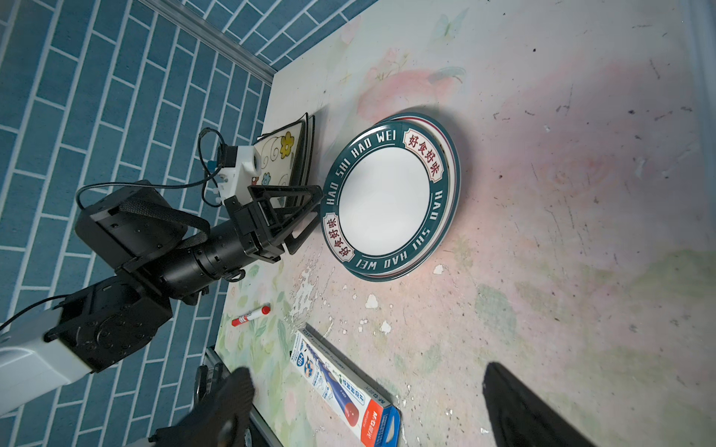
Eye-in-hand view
Query: Checking: how far is the red marker from my camera right now? Roughly is fine. Write numbers in words.
Result: Forty-nine centimetres.
Query: distance from camera to the toothpaste box? Roughly is fine. Write numbers in words.
Result: Twenty-nine centimetres.
Query: 40 centimetres of clearance, enough for the teal-rimmed lettered plate at pixel <386, 190>? Yes or no?
Result: Yes.
Query: Estimate the distance from the camera to the teal-rimmed lettered plate at pixel <386, 190>. Roughly is fine. Write numbers in words.
Result: Thirty-three centimetres.
